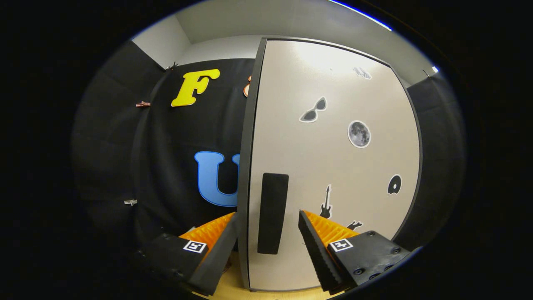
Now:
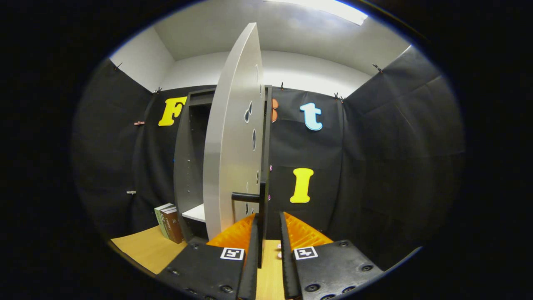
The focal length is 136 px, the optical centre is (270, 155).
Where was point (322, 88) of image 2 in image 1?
hidden
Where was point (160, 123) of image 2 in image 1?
[173, 103]
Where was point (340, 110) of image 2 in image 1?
hidden
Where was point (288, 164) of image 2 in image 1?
hidden
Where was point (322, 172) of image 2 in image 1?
hidden
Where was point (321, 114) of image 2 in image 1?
hidden
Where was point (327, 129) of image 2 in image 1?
hidden
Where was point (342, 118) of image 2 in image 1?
hidden
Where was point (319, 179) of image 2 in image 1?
hidden
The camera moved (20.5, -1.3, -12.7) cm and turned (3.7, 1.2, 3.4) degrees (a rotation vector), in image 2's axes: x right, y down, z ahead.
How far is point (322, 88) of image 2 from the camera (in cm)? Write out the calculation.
In image 1: hidden, so can't triangulate
Estimated depth ~ 112.1 cm
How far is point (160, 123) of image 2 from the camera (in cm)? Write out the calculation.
In image 1: (173, 103)
Lens distortion: too large to triangulate
Estimated depth ~ 77.0 cm
